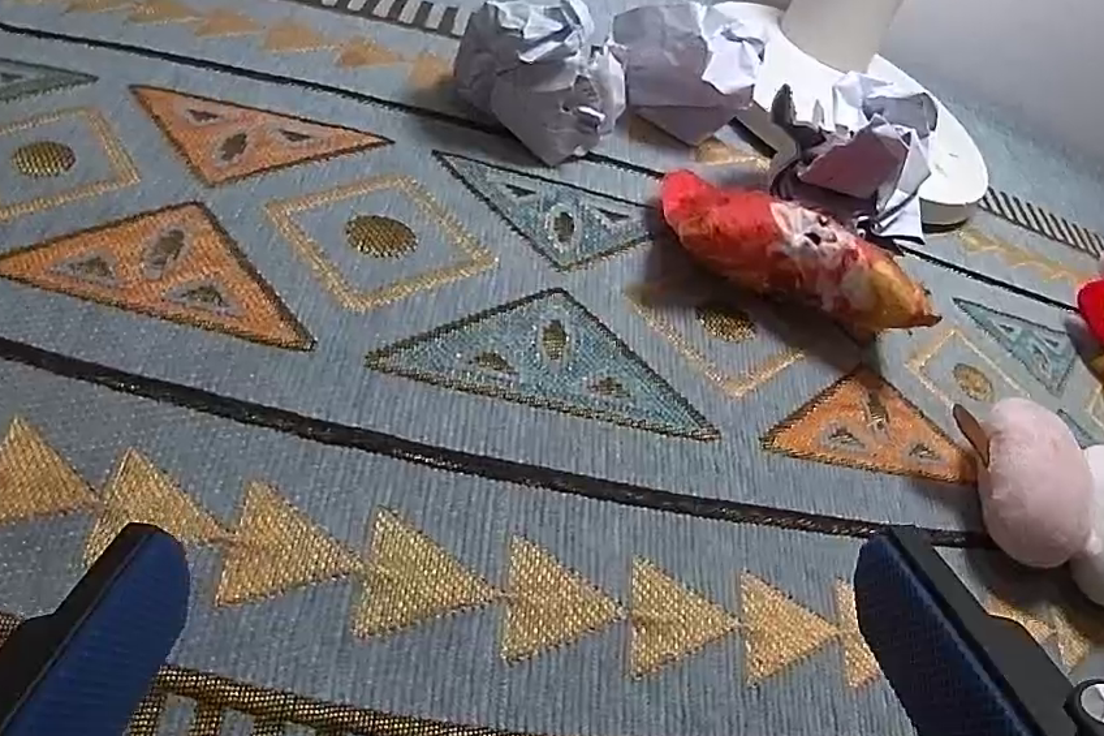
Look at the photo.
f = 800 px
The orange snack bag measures 2.6 centimeters across.
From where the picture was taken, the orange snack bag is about 21.2 centimeters away.
